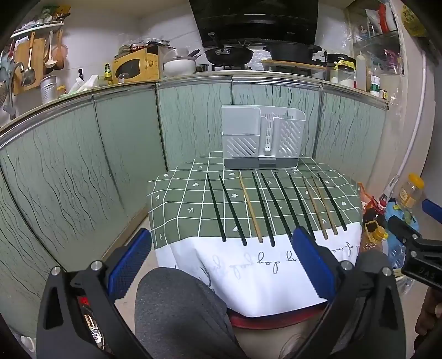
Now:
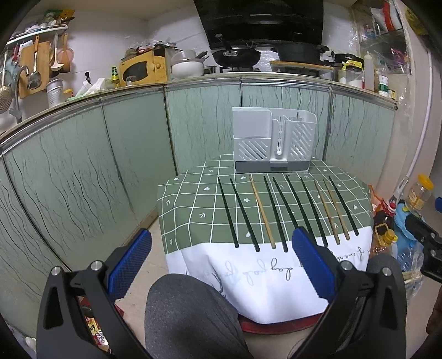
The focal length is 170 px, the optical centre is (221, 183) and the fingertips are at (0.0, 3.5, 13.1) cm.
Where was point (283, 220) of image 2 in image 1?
[271, 215]
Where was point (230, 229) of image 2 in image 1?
[218, 223]
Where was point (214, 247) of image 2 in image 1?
[202, 241]
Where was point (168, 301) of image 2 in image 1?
[157, 293]
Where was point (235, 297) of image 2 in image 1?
[223, 291]
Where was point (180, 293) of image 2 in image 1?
[168, 286]
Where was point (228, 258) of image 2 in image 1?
[215, 252]
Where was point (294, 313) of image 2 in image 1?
[283, 307]
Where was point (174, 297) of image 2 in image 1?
[162, 290]
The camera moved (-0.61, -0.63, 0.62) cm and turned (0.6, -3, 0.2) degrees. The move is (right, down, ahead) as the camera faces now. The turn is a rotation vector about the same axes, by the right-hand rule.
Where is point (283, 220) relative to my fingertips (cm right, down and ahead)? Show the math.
Same point in image 1: (271, 215)
Lens distortion: small
With the camera's turn undone = (271, 215) rotated by (-0.6, 3, -0.2) degrees = (281, 217)
Shift in y = 217 - 220 = -3 px, too small to triangulate
Depth ≈ 33.2 cm
Right of the camera ≈ 13.0 cm
Down from the camera ≈ 7.8 cm
Offset = (right, down, depth) - fingertips = (13.0, 7.8, 33.2) - (0.0, 3.5, 13.1) = (13.0, 4.3, 20.1) cm
Is that point where the fingertips would close? no
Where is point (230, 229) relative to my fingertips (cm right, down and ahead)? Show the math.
Same point in image 1: (218, 223)
Lens distortion: small
With the camera's turn undone = (218, 223) rotated by (-0.6, 3, -0.2) degrees = (227, 225)
Shift in y = 225 - 229 = -4 px, too small to triangulate
Depth ≈ 32.4 cm
Right of the camera ≈ 1.9 cm
Down from the camera ≈ 9.0 cm
Offset = (right, down, depth) - fingertips = (1.9, 9.0, 32.4) - (0.0, 3.5, 13.1) = (1.9, 5.5, 19.3) cm
Is that point where the fingertips would close? no
